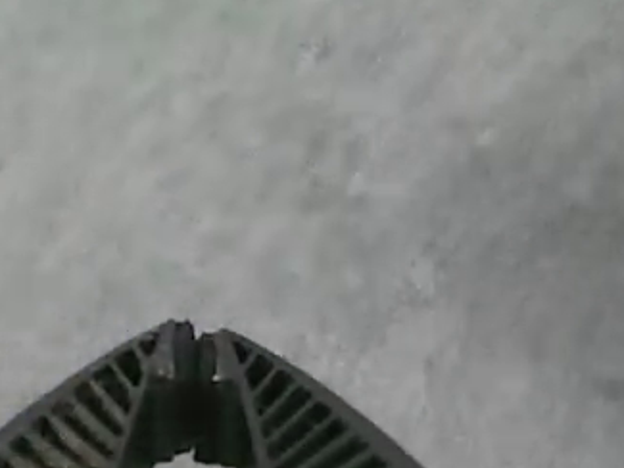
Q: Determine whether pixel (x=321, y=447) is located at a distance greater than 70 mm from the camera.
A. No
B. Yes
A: B
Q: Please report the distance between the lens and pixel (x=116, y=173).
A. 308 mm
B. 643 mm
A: A
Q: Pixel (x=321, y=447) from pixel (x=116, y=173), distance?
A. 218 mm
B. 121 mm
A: A
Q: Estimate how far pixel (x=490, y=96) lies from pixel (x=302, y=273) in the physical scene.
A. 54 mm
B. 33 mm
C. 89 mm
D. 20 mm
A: C
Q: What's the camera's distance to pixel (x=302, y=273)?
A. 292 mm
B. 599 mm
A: A
